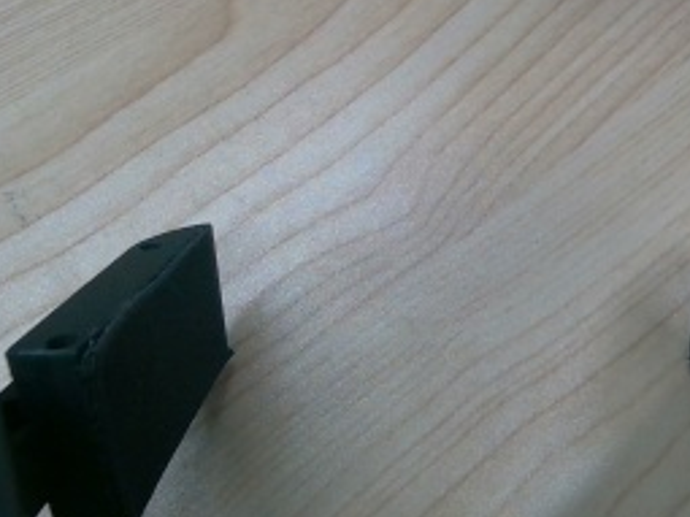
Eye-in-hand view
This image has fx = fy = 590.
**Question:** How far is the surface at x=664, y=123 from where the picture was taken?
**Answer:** 11.6 centimetres.

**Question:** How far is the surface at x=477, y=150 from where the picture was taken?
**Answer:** 11.8 centimetres.

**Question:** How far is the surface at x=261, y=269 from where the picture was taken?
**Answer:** 11.2 centimetres.

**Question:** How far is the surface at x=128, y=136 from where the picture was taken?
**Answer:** 12.8 centimetres.

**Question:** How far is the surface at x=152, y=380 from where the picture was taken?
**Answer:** 7.7 centimetres.

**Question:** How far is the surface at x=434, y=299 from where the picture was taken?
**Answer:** 10.6 centimetres.

